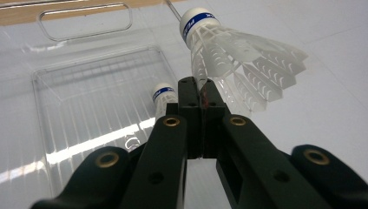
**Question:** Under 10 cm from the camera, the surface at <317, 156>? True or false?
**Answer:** true

